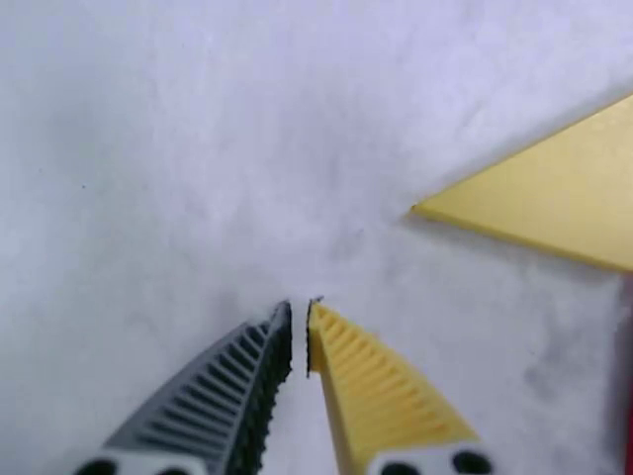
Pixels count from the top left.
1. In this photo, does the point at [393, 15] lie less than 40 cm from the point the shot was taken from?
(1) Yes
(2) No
(1)
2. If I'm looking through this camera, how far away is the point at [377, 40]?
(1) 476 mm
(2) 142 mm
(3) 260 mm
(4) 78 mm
(2)
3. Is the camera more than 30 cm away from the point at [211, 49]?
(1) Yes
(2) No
(2)
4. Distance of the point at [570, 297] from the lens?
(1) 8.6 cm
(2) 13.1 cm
(2)
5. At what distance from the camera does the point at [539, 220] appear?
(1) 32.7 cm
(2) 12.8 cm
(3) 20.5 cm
(2)
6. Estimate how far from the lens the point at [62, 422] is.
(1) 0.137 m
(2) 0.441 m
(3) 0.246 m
(1)
